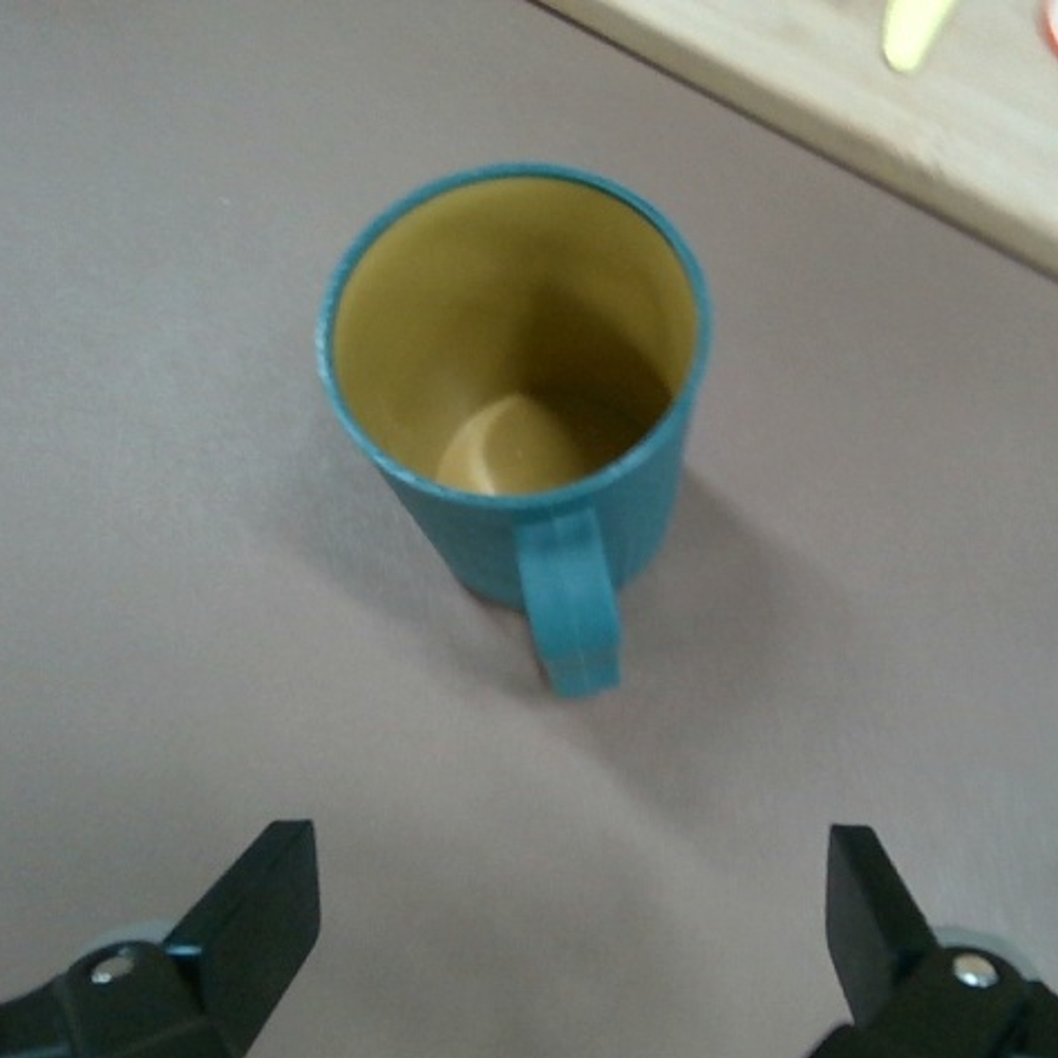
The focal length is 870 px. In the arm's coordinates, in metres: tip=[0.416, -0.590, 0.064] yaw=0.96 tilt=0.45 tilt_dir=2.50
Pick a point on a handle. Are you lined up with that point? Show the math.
Handle: at (567, 587)
Spot straight below the gripper: (586, 875)
Error right in the picture ≈ -0.001 m
Error up in the picture ≈ 0.053 m
Picture right, in the arm's axes = (cos(yaw), sin(yaw)) = (cos(0.96), sin(0.96)) = (0.574, 0.819)
Picture up, in the arm's axes = (-sin(yaw), cos(yaw)) = (-0.819, 0.574)
Move = error right × picture right + error up × picture up = -0.001 × (0.574, 0.819) + 0.053 × (-0.819, 0.574) = (-0.044, 0.030) m
Target = tip + move = (0.416, -0.590) + (-0.044, 0.030) = (0.372, -0.560) m
Length of the move = √((-0.044)² + 0.030²) = 0.053 m
Lined up (within 0.02 m)? 0.053 ≥ 0.02, so no
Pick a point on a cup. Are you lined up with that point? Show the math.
Cup: at (513, 329)
Spot straight below the gripper: (586, 875)
Error right in the picture ≈ -0.019 m
Error up in the picture ≈ 0.142 m
Picture right, in the arm's axes = (cos(yaw), sin(yaw)) = (cos(0.96), sin(0.96)) = (0.574, 0.819)
Picture up, in the arm's axes = (-sin(yaw), cos(yaw)) = (-0.819, 0.574)
Move = error right × picture right + error up × picture up = -0.019 × (0.574, 0.819) + 0.142 × (-0.819, 0.574) = (-0.127, 0.066) m
Target = tip + move = (0.416, -0.590) + (-0.127, 0.066) = (0.289, -0.524) m
Length of the move = √((-0.127)² + 0.066²) = 0.143 m
Lined up (within 0.02 m)? 0.143 ≥ 0.02, so no
